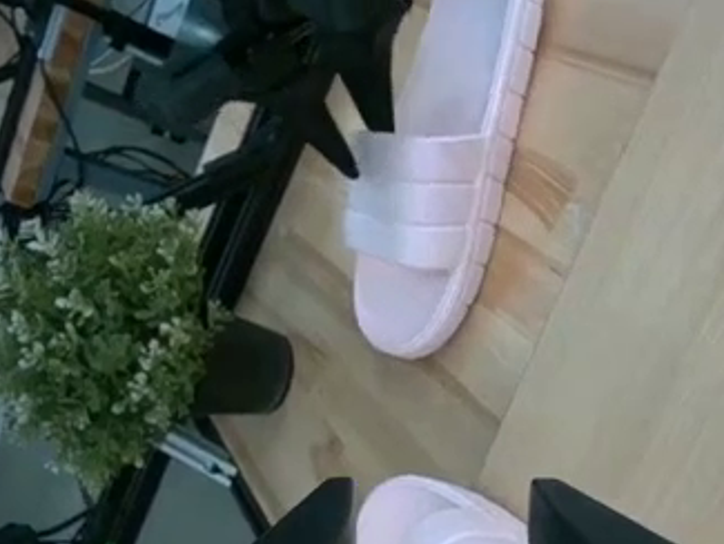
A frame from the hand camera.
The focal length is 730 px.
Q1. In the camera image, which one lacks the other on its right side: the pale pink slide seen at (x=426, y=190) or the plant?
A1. The pale pink slide

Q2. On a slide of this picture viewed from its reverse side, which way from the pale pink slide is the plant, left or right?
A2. Right

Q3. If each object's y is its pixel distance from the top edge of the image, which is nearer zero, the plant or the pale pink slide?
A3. The pale pink slide

